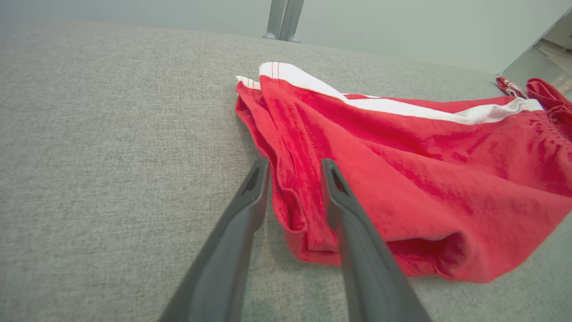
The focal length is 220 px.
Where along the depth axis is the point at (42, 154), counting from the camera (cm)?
12.6 cm.
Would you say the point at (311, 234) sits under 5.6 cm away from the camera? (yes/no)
No.
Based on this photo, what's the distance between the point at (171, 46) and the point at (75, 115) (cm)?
11.6 cm.
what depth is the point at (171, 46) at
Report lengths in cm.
22.0 cm.
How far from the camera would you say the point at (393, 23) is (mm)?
602 mm.
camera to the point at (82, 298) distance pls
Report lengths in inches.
3.7 in.
